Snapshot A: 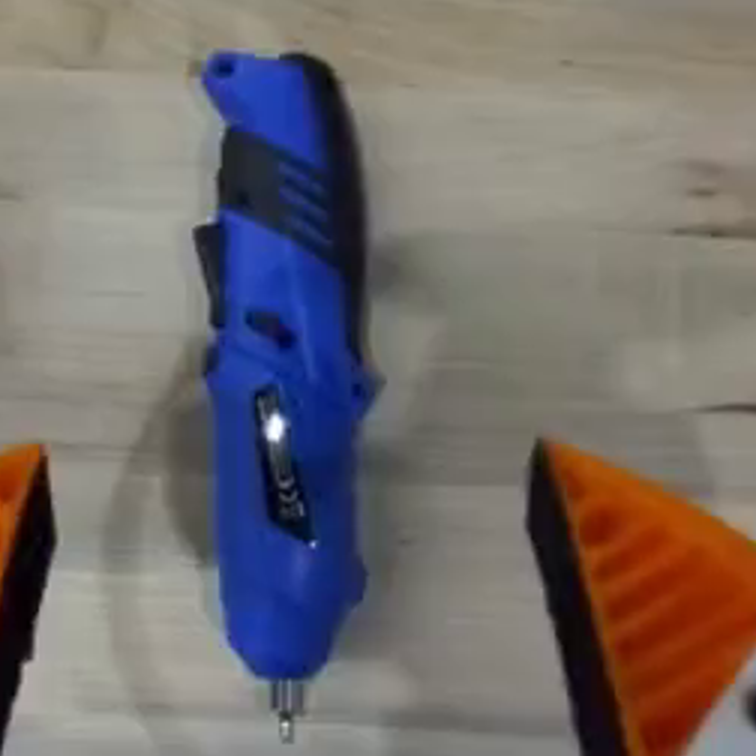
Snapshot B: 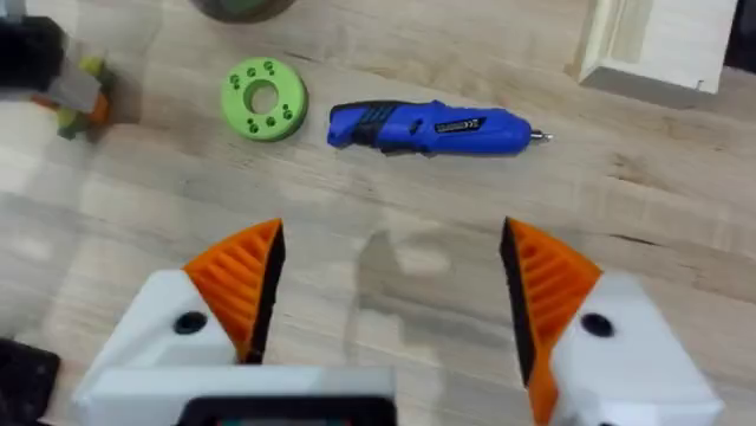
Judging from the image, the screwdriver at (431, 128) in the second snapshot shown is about 20.3 cm long.
